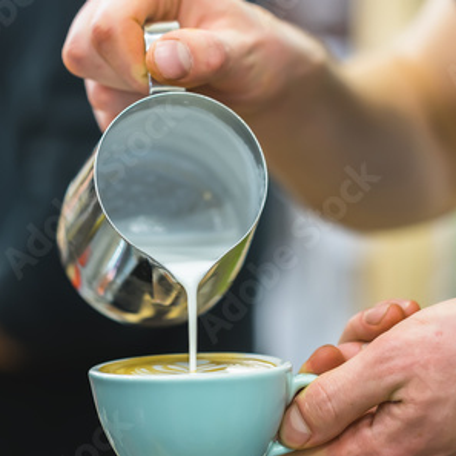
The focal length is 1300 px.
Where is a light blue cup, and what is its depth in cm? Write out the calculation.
Position in the image: (195, 422)
Endpoints: (105, 429), (315, 376)
Span in the image = sqrt((315 - 105)**2 + (429 - 376)**2) = 217 px
Actual span ~ 9.8 cm
Distance = focal length * actual span / span in the image = 1300 * 9.8 / 217 = 58.7 cm
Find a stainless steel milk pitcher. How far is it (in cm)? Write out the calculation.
Position in the image: (158, 197)
Endpoints: (100, 310), (211, 99)
Span in the image = sqrt((211 - 100)**2 + (310 - 99)**2) = 238 px
Actual span ~ 12.1 cm
Distance = focal length * actual span / span in the image = 1300 * 12.1 / 238 = 66.1 cm
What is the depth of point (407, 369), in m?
0.590
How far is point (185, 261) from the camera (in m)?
0.652
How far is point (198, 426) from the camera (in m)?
0.582
